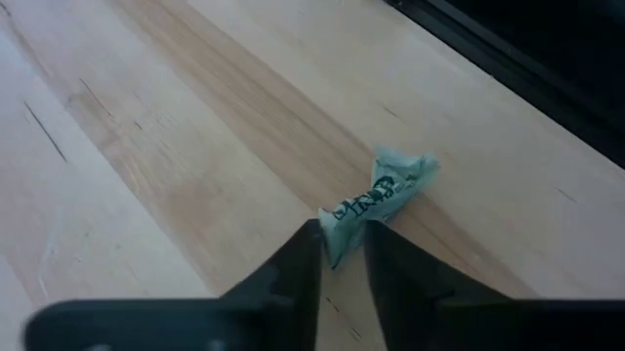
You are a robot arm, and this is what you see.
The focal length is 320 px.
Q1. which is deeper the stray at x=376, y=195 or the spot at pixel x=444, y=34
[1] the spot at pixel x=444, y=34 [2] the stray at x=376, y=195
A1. 1

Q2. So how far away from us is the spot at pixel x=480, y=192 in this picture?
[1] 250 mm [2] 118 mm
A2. 2

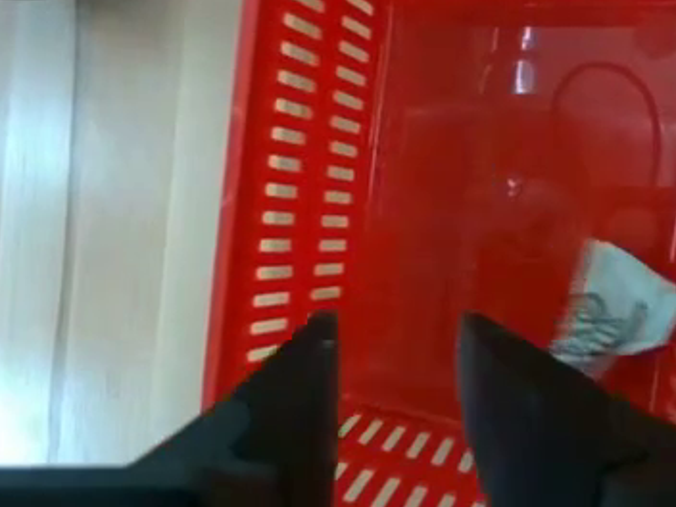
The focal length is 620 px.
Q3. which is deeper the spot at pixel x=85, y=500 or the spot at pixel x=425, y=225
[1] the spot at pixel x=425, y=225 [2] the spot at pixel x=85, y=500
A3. 1

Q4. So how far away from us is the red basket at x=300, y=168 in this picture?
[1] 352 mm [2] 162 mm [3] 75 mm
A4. 2

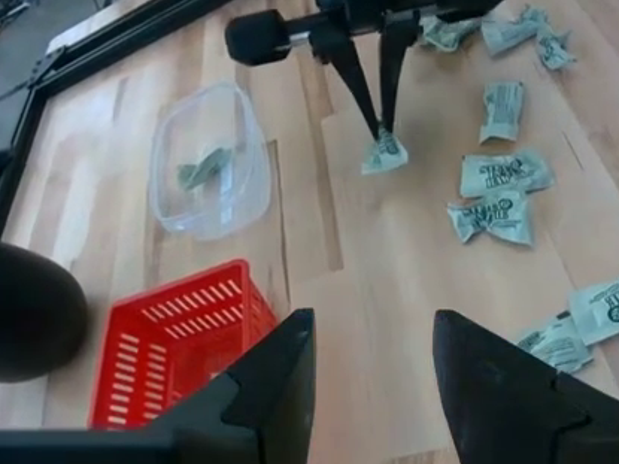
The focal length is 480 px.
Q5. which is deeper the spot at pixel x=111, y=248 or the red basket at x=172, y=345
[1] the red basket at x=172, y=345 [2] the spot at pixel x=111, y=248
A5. 2

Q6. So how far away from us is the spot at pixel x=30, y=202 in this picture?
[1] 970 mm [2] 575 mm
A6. 2

